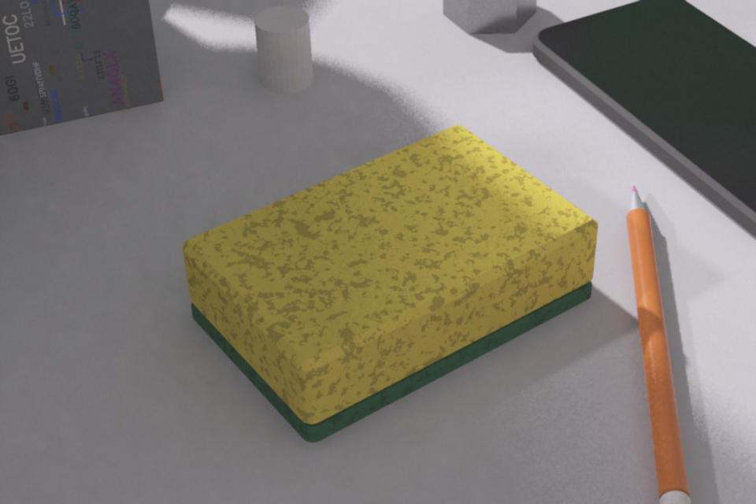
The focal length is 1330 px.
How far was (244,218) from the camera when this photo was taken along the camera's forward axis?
37.9 centimetres

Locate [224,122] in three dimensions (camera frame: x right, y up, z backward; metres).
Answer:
(-0.054, 0.046, -0.472)

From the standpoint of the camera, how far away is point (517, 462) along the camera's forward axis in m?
0.34

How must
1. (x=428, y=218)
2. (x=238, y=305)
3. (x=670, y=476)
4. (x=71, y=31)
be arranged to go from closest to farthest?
(x=670, y=476) < (x=238, y=305) < (x=428, y=218) < (x=71, y=31)

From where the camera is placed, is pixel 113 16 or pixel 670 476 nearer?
pixel 670 476

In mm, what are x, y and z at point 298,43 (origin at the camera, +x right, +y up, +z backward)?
(-28, 75, -475)

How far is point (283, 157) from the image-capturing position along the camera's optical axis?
454 millimetres

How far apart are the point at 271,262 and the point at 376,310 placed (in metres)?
0.04

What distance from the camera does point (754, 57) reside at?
1.580 feet

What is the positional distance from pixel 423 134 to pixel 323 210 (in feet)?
0.30

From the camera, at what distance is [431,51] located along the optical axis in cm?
50.7

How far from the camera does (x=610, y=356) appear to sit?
0.37 metres

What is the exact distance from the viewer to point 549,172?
0.44m

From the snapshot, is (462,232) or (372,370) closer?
(372,370)

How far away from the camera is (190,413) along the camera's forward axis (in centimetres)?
36.0

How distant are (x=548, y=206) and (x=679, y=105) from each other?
0.337 feet

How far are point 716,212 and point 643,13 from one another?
0.12m
